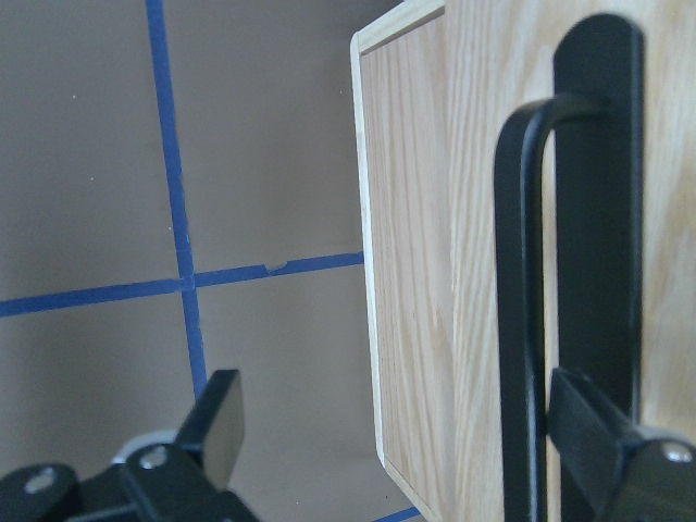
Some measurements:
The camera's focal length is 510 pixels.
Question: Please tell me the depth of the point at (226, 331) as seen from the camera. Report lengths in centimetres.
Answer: The depth is 36.2 centimeters.

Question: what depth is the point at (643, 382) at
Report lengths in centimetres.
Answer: Roughly 15.1 centimeters.

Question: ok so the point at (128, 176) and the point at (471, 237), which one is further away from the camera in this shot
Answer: The point at (128, 176), by depth.

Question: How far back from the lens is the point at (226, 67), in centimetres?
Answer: Somewhere near 33.3 centimeters.

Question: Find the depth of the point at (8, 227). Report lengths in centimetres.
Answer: The depth is 30.1 centimeters.

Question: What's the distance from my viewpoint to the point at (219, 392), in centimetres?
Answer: 13.0 centimeters or so.

